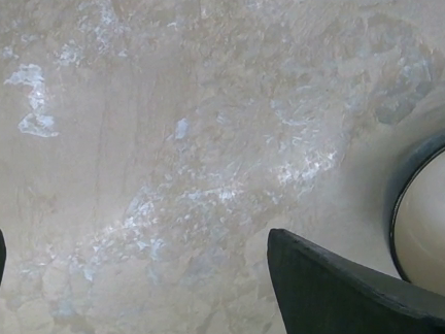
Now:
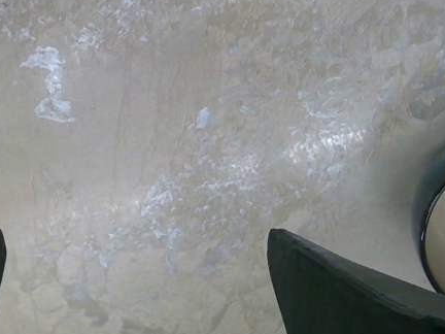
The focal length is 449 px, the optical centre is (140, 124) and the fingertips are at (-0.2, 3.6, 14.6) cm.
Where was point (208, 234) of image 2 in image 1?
[190, 243]
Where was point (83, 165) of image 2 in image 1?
[67, 178]
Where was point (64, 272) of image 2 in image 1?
[49, 288]
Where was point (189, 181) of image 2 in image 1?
[170, 192]
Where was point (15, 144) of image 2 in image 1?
[0, 160]
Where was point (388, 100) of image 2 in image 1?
[355, 107]
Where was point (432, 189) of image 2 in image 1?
[397, 189]
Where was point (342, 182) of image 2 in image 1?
[317, 187]
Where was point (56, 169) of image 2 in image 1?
[40, 183]
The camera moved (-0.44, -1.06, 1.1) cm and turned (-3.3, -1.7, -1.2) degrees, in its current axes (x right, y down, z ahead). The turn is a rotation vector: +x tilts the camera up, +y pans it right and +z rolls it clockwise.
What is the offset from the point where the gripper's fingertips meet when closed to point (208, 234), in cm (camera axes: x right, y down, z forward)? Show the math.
Same point in image 1: (190, 243)
Lens distortion: small
With the camera's turn undone = (190, 243) rotated by (3.3, 1.7, 1.2) degrees = (201, 217)
Shift in y = 217 - 234 = -17 px
Pixels from centre = 217 - 124 = 93 px
Depth = (focal length * move down - pixels from centre * move ahead) / shift = (449 * (-1.06) - 93 * 1.1) / (-17) = (-475.94 - 102.3) / (-17) = -578.24 / (-17) = 34.0 cm
Right of the camera = (x - centre x) * depth / focal length = (208 - 140) * 34.0 / 449 = 5.1 cm
Down from the camera = (y - centre y) * depth / focal length = (234 - 124) * 34.0 / 449 = 8.3 cm
Offset = (right, down, depth) - fingertips = (5.1, 8.3, 34.0) - (-0.2, 3.6, 14.6) = (5.3, 4.7, 19.4) cm
Between the fingers? no
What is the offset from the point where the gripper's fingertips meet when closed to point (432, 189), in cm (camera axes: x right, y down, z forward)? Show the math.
Same point in image 1: (397, 189)
Lens distortion: small
With the camera's turn undone = (397, 189) rotated by (3.3, 1.7, 1.2) degrees = (412, 169)
Shift in x = 412 - 432 = -20 px
Pixels from centre = 412 - 140 = 272 px
Depth = (focal length * move right - pixels from centre * move ahead) / shift = (449 * (-0.44) - 272 * 1.1) / (-20) = (-197.56 - 299.2) / (-20) = -496.76 / (-20) = 24.8 cm
Right of the camera: about 16.3 cm
Down from the camera: about 3.6 cm
Offset = (right, down, depth) - fingertips = (16.3, 3.6, 24.8) - (-0.2, 3.6, 14.6) = (16.5, 0.0, 10.2) cm
Between the fingers? no
